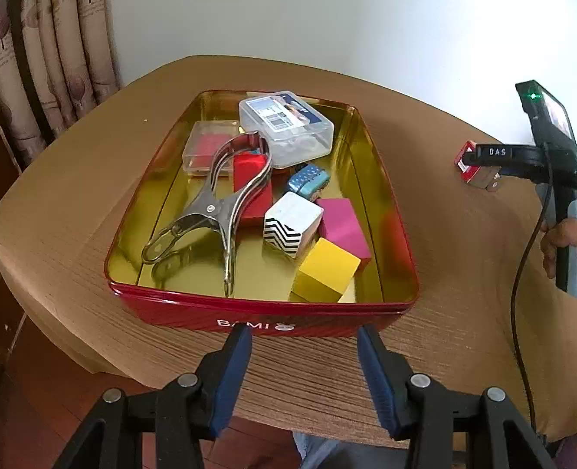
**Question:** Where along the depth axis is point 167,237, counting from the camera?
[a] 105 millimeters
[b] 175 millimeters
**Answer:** b

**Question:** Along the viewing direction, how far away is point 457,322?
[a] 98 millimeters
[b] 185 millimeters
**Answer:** b

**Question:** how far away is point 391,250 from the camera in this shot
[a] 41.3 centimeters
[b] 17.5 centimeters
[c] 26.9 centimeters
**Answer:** b

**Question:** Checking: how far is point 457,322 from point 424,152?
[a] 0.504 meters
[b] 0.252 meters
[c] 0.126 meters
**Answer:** b

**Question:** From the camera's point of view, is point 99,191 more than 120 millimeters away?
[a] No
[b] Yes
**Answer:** b

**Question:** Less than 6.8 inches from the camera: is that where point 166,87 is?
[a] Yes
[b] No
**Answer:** b

